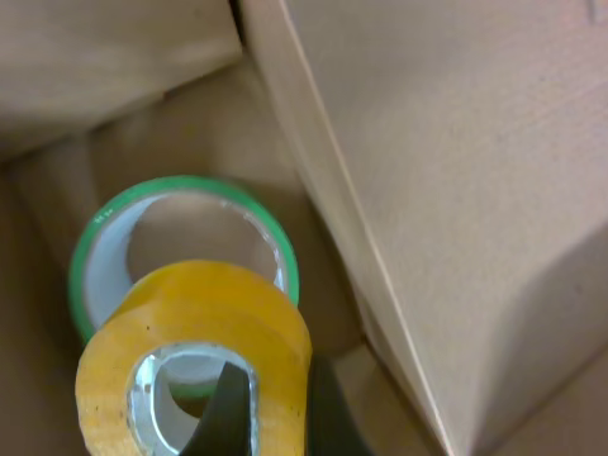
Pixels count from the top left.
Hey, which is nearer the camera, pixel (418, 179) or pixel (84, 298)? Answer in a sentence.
Pixel (418, 179) and pixel (84, 298) differ in depth, and the closer of them is pixel (418, 179).

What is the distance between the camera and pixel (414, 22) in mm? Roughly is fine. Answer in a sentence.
The camera is separated from pixel (414, 22) by 115 mm.

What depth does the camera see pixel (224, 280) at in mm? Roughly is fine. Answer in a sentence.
The estimated depth of pixel (224, 280) from the camera is 87 mm.

